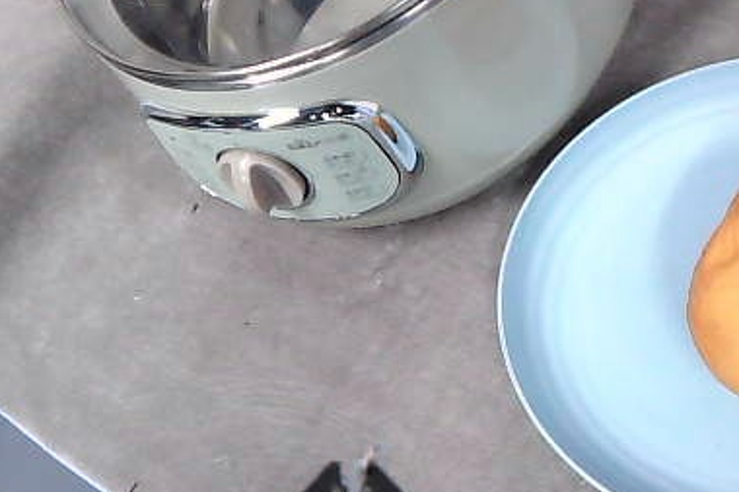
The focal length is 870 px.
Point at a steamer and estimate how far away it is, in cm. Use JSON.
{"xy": [376, 69], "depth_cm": 31.8}
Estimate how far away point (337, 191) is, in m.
0.369
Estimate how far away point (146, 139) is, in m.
0.527
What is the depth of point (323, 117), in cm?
33.2
